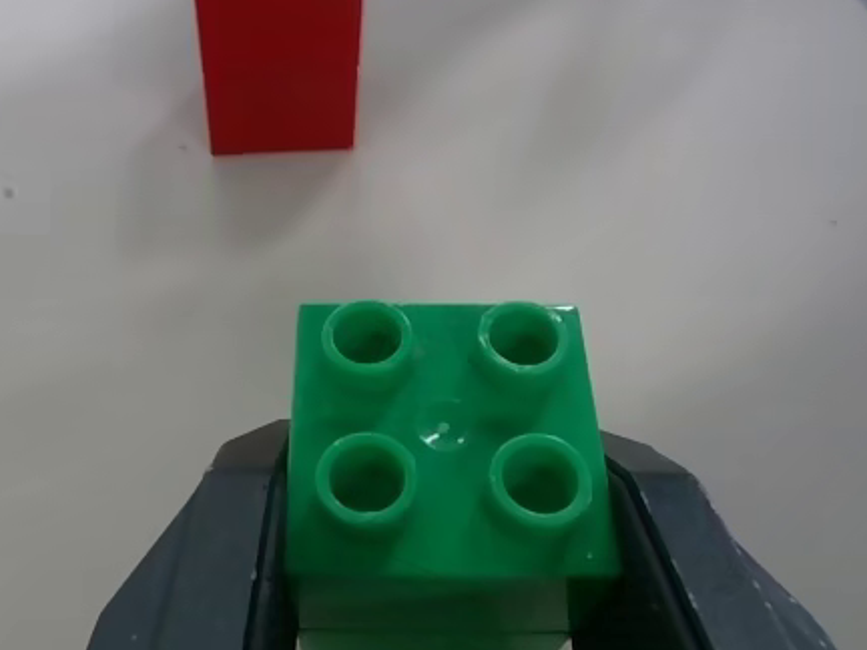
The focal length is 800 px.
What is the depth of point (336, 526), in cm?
7.1
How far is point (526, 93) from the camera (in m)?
0.175
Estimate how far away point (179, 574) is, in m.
0.064
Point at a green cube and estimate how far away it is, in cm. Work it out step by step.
Position in the image: (454, 544)
Endpoints: (287, 484), (607, 484)
Span in pixels = 607 - 287 = 320 px
Actual span ≈ 3.0 cm
Distance from the camera = focal length · actual span / span in pixels = 800 · 3.0 / 320 = 7.5 cm
